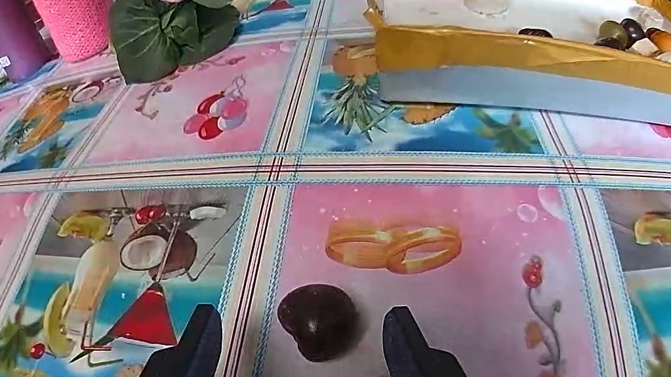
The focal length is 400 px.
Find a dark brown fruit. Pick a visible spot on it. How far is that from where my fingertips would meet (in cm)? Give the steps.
Where the fingertips would meet: pixel (303, 319), depth ≈ 12.9 cm
Dark brown fruit: pixel (317, 318), depth ≈ 12.6 cm
Forward = object depth - fingertip depth = 12.6 - 12.9 = -0.3 cm
Right of the fingertips ≈ 0.4 cm
Down from the fingertips ≈ -0.1 cm
Distance = √(forward² + right² + down²) = √((-0.3)² + 0.4² + (-0.1)²) = 0.5 cm
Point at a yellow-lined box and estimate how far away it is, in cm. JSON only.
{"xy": [536, 52], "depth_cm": 16.1}
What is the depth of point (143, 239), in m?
0.184
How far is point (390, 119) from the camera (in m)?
0.208
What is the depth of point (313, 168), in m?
0.193
